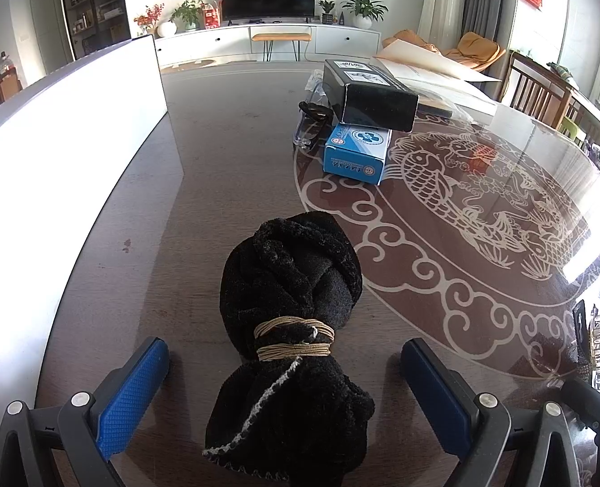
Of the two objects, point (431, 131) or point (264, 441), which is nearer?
point (264, 441)

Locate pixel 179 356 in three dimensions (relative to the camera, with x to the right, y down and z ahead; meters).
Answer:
(-0.053, 0.050, 0.107)

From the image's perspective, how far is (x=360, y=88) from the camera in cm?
16.7

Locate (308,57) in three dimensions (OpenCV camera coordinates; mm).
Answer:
(102, -1726, 2139)

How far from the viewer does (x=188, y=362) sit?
106 mm

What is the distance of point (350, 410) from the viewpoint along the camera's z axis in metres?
0.067

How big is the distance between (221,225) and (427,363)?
5.05 inches

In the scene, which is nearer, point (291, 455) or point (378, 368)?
point (291, 455)

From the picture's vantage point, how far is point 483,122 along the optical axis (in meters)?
0.320

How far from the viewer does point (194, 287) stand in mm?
130

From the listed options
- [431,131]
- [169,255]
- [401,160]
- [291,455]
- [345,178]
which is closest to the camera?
[291,455]

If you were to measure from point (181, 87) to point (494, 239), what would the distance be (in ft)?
1.376

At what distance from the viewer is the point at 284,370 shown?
0.073 metres

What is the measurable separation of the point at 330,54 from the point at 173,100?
2.445 metres

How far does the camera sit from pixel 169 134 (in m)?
0.234

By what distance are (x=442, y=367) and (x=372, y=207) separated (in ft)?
0.370

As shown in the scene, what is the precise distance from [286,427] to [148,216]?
15.2 cm

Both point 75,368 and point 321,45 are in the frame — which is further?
point 321,45

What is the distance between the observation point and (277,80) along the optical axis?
337 millimetres

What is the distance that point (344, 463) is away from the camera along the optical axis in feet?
0.200

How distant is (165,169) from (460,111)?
1.220ft

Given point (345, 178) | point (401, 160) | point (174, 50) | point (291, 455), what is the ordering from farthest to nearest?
point (174, 50) → point (401, 160) → point (345, 178) → point (291, 455)

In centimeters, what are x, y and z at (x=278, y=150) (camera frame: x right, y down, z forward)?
(-1.7, -7.4, 21.1)
